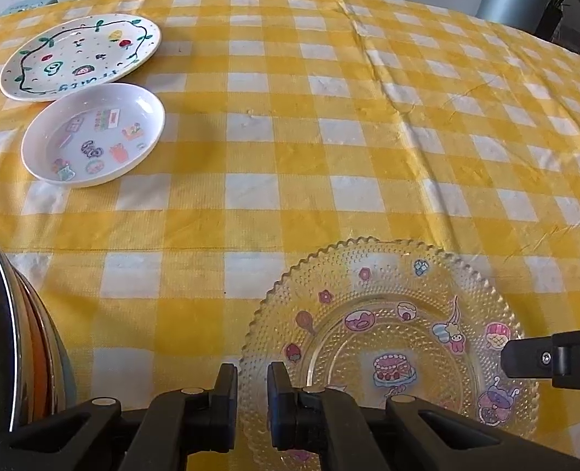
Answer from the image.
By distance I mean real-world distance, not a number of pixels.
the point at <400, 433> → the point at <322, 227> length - 151 mm
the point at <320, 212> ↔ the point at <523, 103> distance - 281 mm
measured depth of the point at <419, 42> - 381 mm
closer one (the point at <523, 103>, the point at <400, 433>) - the point at <400, 433>
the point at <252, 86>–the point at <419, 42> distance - 208 mm
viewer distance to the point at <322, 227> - 226 mm
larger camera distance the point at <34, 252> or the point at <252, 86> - the point at <252, 86>
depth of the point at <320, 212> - 231 mm
